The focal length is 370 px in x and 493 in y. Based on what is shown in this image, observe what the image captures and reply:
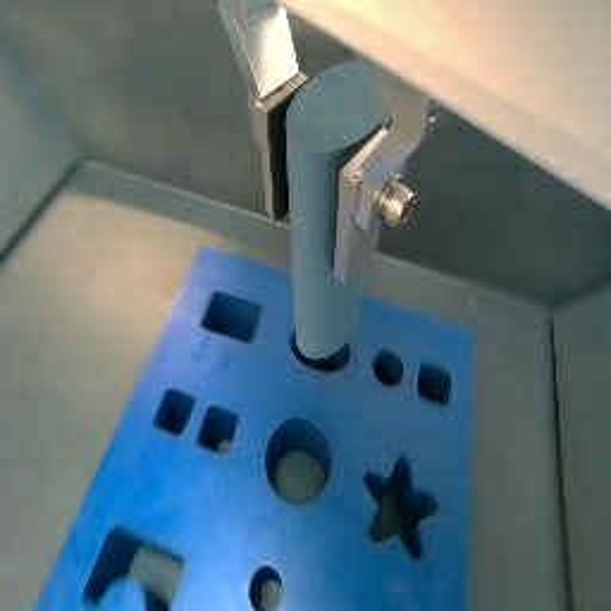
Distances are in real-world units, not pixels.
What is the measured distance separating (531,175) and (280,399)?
0.809 feet

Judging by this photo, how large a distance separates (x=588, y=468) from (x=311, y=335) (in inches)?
9.30

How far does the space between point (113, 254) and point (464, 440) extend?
350 millimetres

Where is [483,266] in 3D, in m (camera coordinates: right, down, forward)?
(0.178, -0.028, 0.356)

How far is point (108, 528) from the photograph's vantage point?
0.729 ft

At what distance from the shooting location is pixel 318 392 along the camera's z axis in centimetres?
26.3

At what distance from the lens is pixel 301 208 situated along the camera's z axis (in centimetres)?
13.4

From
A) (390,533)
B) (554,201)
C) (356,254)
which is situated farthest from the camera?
(554,201)

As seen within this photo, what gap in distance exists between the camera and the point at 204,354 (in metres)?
0.276

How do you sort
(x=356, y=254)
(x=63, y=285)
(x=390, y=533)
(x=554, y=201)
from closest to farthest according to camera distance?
(x=356, y=254)
(x=390, y=533)
(x=554, y=201)
(x=63, y=285)

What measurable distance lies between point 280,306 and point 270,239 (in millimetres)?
113

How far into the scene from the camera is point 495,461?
0.957ft

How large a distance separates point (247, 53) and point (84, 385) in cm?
28.1

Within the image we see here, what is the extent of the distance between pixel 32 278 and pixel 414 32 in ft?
1.370

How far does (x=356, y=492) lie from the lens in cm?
23.3

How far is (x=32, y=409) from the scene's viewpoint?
1.011 ft

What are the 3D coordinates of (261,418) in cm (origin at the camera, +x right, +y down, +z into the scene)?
(-2.5, 5.8, 25.4)

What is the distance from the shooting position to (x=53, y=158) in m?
0.429

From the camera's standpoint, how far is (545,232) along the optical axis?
0.320 meters

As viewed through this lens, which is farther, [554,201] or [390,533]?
[554,201]

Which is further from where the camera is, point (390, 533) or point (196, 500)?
point (390, 533)

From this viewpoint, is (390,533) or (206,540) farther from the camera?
(390,533)

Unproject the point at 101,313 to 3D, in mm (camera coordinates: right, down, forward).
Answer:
(-187, 6, 352)
